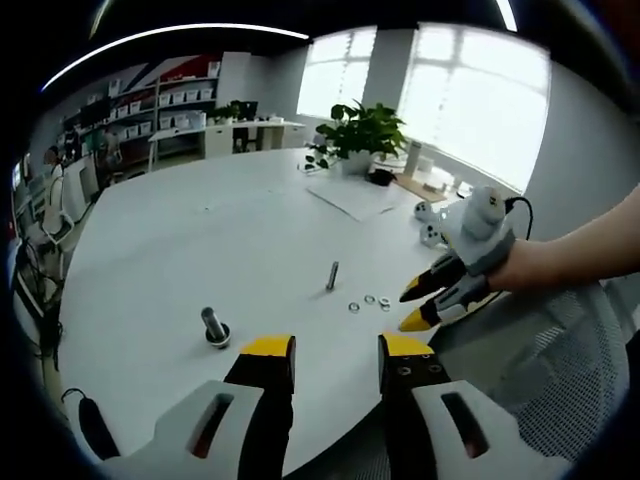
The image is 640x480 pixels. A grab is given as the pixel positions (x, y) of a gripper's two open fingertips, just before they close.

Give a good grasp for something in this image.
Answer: [[199, 331], [228, 322]]

